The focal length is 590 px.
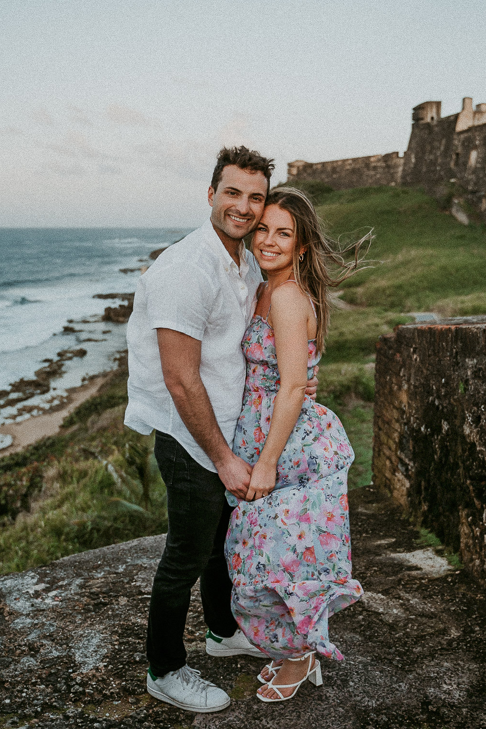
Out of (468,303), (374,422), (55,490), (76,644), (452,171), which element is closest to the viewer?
(76,644)

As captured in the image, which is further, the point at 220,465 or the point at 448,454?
the point at 448,454

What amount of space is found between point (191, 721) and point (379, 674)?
826mm

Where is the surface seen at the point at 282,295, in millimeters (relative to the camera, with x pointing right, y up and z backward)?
(159, 278, -2367)

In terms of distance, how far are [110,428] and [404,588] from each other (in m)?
10.7

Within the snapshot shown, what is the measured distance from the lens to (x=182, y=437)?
7.66 ft

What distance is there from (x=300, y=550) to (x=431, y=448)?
5.71 ft

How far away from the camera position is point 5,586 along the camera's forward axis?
341 cm

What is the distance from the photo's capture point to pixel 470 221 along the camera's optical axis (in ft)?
95.3

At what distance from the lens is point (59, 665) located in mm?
2710

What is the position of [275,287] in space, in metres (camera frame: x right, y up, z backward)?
(0.14, 0.33, -2.52)

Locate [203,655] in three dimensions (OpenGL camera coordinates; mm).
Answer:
(-193, -1410, -2860)

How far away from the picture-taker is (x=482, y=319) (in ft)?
13.0

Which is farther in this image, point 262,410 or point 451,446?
point 451,446

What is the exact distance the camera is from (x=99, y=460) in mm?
9026

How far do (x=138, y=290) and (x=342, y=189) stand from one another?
42589 mm

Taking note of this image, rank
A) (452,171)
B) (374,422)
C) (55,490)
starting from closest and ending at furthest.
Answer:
1. (374,422)
2. (55,490)
3. (452,171)

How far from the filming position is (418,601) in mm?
3101

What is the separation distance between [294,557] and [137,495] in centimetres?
431

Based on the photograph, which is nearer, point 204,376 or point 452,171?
point 204,376

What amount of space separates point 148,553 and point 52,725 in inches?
61.0

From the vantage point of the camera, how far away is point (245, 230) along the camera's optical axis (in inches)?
94.5

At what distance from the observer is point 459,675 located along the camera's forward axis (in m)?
2.50
